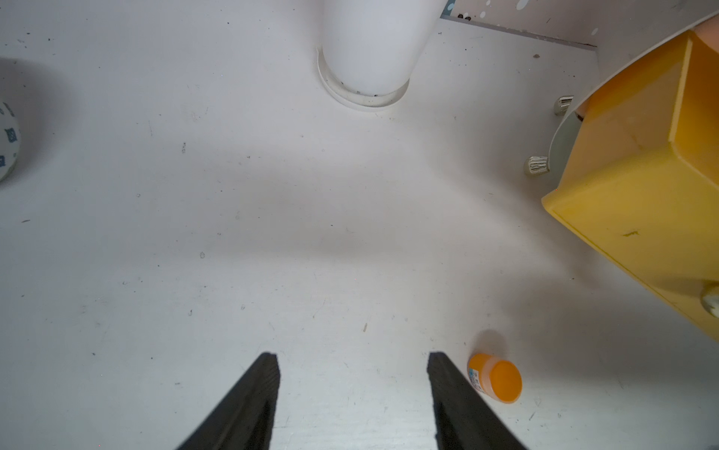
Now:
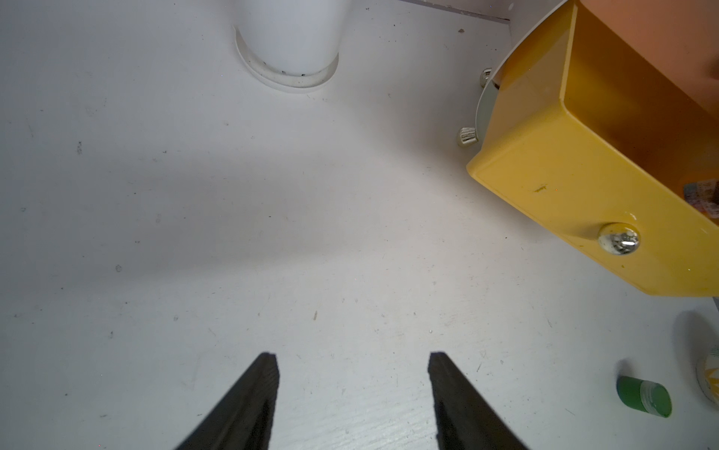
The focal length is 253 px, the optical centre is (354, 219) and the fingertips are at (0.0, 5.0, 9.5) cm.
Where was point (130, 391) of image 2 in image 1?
[199, 366]
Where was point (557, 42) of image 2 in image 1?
[662, 76]
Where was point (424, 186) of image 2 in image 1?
[485, 213]
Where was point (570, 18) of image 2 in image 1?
[684, 52]
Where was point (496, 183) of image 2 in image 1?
[576, 221]
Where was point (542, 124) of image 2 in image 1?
[644, 166]
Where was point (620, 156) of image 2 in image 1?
out of view
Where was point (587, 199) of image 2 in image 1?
[691, 253]
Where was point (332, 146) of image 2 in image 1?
[395, 165]
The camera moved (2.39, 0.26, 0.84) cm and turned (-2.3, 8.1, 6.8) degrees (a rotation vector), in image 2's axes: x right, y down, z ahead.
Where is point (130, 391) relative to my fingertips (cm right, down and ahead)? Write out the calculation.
Match in image 1: (199, 366)
Lens distortion: small
With the camera's turn undone = (199, 366) rotated by (2.3, -8.1, -6.8) degrees = (170, 387)
Shift in x = 170 - 130 = 40 px
Pixels from centre = 170 - 354 = -184 px
Depth = (focal length * move right - pixels from centre * move ahead) / shift = (253 * 2.39 - (-184) * 0.84) / 40 = (604.67 - (-154.56)) / 40 = 759.23 / 40 = 19.0 cm
Right of the camera ≈ -16.9 cm
Down from the camera ≈ 12.2 cm
From the fingertips = (right, down, depth) - fingertips = (-16.9, 12.2, 19.0) - (0.0, 5.0, 9.5) = (-16.9, 7.2, 9.5) cm
Would closing now pinch that exact spot? no
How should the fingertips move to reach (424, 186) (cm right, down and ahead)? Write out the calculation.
Match in image 1: (485, 213)
Lens distortion: small
With the camera's turn undone = (485, 213) rotated by (2.3, -8.1, -6.8) degrees = (441, 191)
Shift in x = 441 - 424 = 17 px
Pixels from centre = 441 - 354 = 87 px
Depth = (focal length * move right - pixels from centre * move ahead) / shift = (253 * 2.39 - 87 * 0.84) / 17 = (604.67 - 73.08) / 17 = 531.59 / 17 = 31.3 cm
Right of the camera ≈ 8.7 cm
Down from the camera ≈ -3.8 cm
From the fingertips = (right, down, depth) - fingertips = (8.7, -3.8, 31.3) - (0.0, 5.0, 9.5) = (8.7, -8.8, 21.8) cm
Would closing now pinch that exact spot? no
